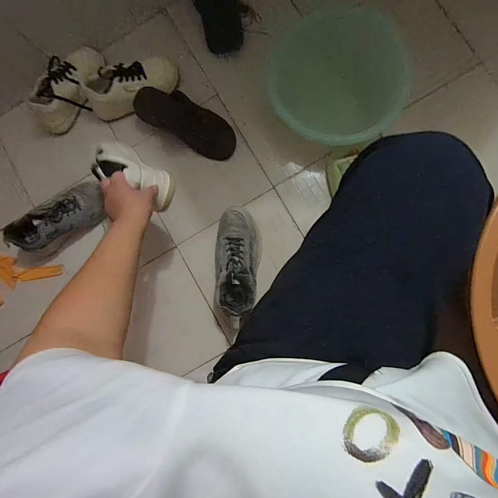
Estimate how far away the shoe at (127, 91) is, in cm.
75.7
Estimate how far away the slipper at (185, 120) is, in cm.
73.8
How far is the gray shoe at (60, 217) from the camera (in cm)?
74.3
